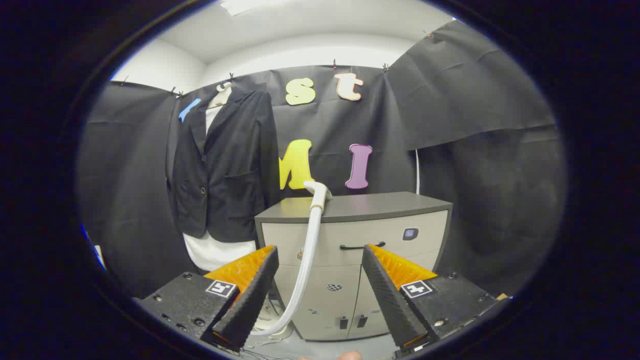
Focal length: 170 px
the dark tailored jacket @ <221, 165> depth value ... 46.2 cm
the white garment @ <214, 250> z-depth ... 42.5 cm
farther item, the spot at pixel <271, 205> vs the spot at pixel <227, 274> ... the spot at pixel <271, 205>
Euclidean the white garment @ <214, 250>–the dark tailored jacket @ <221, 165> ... 33.3 cm
